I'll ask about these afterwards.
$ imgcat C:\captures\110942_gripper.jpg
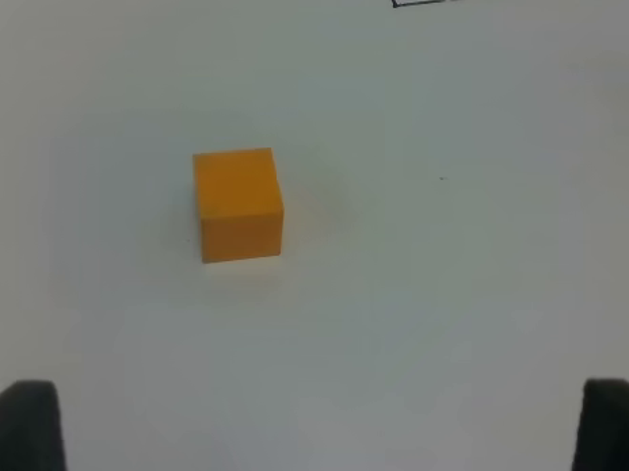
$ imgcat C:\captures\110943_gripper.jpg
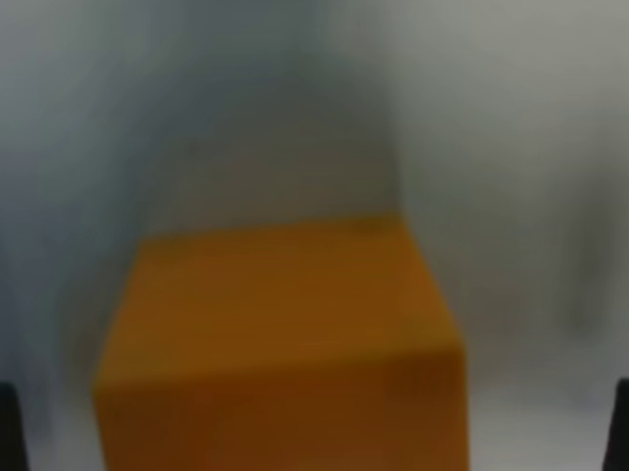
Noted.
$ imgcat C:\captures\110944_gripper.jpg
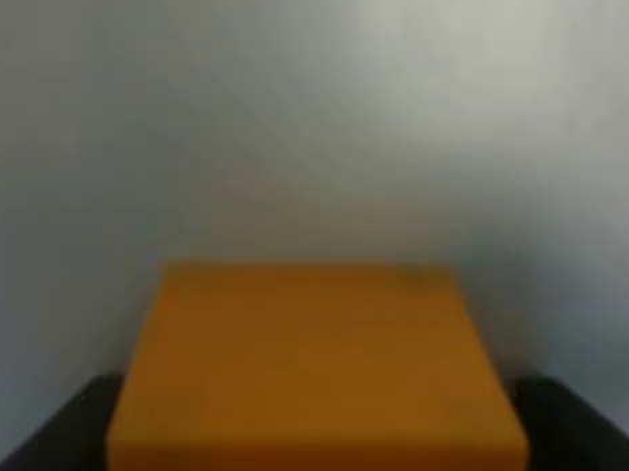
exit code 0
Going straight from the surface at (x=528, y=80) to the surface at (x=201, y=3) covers 4.7 cm.
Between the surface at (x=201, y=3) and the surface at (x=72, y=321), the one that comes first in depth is the surface at (x=201, y=3).
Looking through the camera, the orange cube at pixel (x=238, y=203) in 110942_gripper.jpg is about 38.3 cm away.
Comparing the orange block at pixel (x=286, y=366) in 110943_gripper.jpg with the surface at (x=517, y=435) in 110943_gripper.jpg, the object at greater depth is the surface at (x=517, y=435) in 110943_gripper.jpg.
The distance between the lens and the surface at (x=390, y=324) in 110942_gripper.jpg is 39.9 cm.
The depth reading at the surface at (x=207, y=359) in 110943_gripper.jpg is 10.0 cm.
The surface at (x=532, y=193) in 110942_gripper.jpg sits 44.6 cm from the camera.
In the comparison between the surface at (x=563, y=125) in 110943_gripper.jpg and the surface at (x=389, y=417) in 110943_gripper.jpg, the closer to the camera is the surface at (x=389, y=417) in 110943_gripper.jpg.
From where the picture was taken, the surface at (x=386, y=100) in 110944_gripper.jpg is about 12.0 cm away.
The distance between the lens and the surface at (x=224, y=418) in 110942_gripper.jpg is 36.9 cm.
